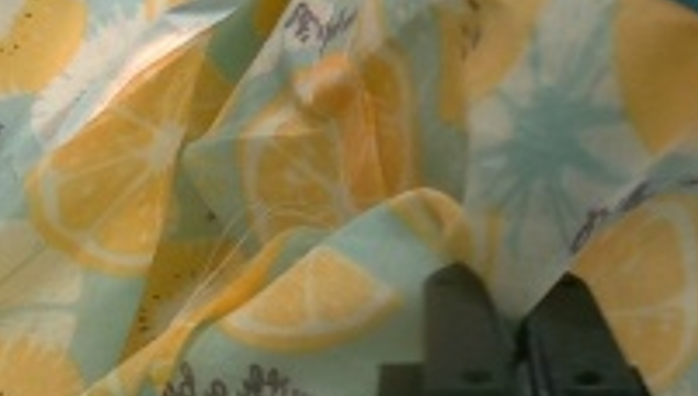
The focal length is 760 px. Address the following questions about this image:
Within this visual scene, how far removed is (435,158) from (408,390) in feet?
0.111

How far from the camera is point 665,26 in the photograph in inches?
3.14

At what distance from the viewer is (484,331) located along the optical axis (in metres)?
0.087

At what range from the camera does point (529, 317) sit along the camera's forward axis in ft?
0.303

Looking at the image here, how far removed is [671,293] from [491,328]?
44 millimetres

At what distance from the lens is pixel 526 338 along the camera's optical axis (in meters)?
0.090

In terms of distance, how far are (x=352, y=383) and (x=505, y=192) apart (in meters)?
0.042

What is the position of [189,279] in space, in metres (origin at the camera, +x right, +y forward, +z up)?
(-0.036, 0.174, -0.019)

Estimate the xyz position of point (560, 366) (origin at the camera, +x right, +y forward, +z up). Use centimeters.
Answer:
(2.3, 7.9, -1.8)

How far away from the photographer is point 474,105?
0.304 ft

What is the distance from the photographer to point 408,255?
107mm

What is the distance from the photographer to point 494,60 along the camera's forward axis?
0.090m

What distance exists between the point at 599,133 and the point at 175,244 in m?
0.112

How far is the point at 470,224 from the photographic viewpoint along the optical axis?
9.8 centimetres

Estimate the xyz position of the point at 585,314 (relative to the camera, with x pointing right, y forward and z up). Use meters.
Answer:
(0.029, 0.090, -0.014)

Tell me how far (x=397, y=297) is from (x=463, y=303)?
0.63 inches

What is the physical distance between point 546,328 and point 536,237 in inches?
0.46

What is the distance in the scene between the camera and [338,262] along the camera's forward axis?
109 millimetres
